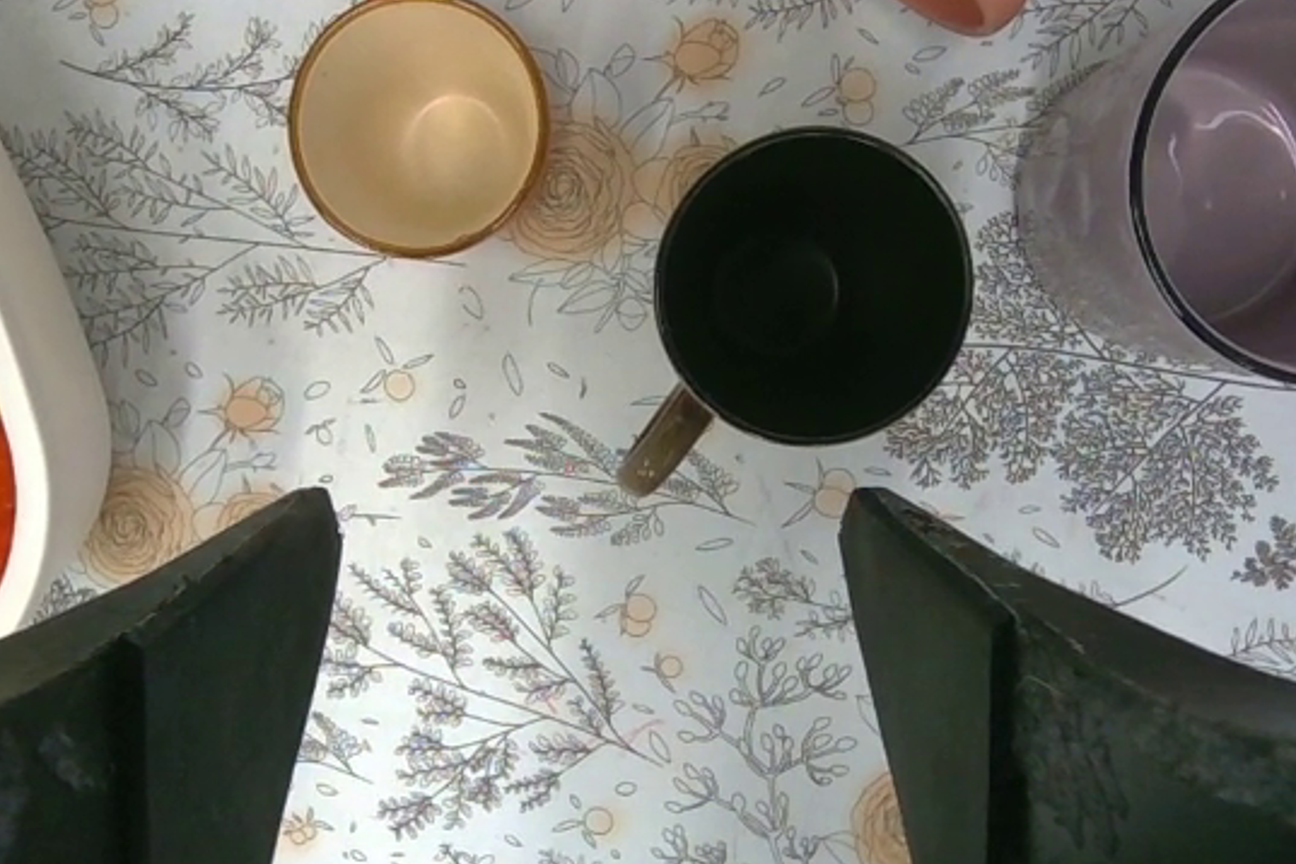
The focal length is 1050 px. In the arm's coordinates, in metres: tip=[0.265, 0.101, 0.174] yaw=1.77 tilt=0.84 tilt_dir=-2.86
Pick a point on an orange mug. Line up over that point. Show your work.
Orange mug: at (416, 117)
Spot straight below the gripper: (629, 448)
Error right in the image ≈ -0.065 m
Error up in the image ≈ 0.089 m
Image right, in the arm's axes = (cos(yaw), sin(yaw)) = (cos(1.77), sin(1.77)) = (-0.198, 0.980)
Image up, in the arm's axes = (-sin(yaw), cos(yaw)) = (-0.980, -0.198)
Move = error right · image right + error up · image up = -0.065 · (-0.198, 0.980) + 0.089 · (-0.980, -0.198) = (-0.074, -0.081) m
New position = tip + move = (0.265, 0.101) + (-0.074, -0.081) = (0.191, 0.020) m
Distance to move = √((-0.074)² + (-0.081)²) = 0.110 m
Lined up already (within 0.02 m)? 0.110 ≥ 0.02, so no
